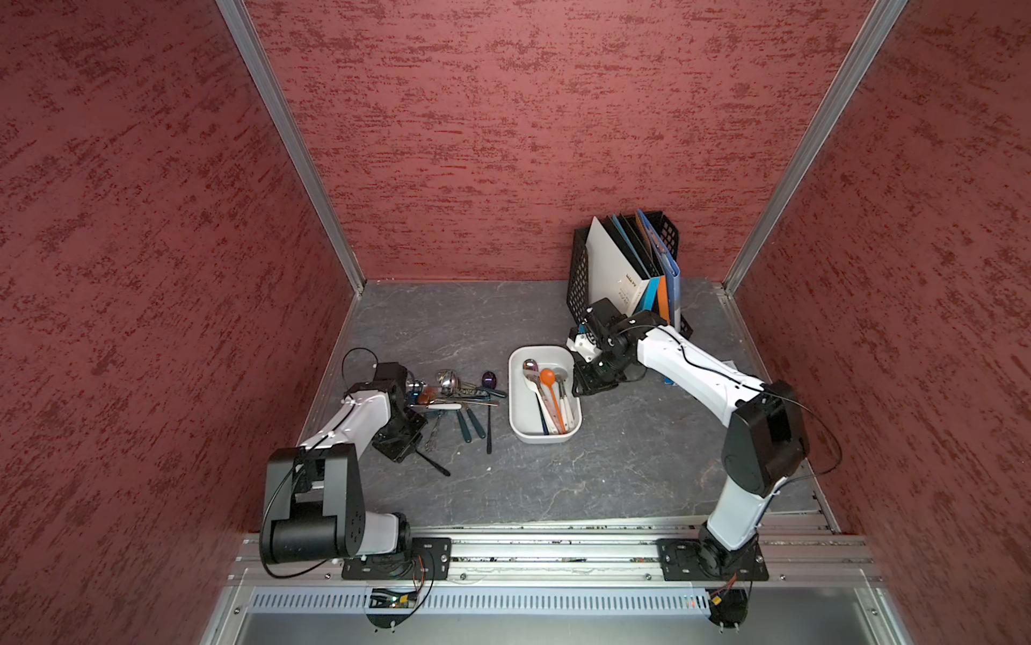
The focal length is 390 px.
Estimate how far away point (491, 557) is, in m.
0.77
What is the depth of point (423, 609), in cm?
70.8
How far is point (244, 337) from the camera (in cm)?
76.5
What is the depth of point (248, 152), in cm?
77.5
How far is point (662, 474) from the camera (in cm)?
86.5
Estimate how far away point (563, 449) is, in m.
0.90
